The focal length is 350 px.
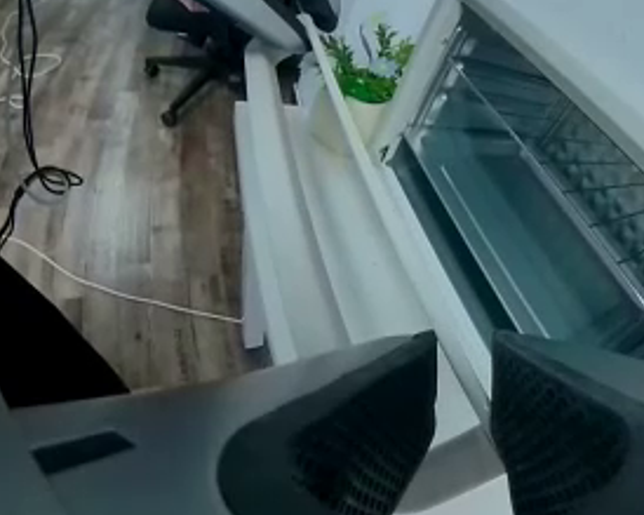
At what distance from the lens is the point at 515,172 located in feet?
1.296

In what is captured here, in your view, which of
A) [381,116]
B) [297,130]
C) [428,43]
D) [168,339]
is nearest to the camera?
[428,43]

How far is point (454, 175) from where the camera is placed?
36.3 cm

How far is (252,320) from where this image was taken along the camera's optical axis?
959 millimetres

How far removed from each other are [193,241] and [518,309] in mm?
1137

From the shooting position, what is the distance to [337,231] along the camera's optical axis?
15.35 inches

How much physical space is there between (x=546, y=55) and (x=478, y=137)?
23.3cm

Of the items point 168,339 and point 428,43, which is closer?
point 428,43

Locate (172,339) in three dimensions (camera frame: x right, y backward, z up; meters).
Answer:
(-0.419, -1.068, -0.234)

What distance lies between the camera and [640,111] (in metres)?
0.120

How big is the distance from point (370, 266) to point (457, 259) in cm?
8.9

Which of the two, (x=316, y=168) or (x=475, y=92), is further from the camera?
(x=316, y=168)

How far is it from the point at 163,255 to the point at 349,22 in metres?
0.964

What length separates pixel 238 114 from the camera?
465mm

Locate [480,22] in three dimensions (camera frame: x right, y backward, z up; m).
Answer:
(0.133, -0.255, 0.215)

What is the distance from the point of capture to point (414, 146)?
36.0cm

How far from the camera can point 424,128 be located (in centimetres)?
36.7

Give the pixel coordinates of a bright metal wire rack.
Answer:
(624, 184)
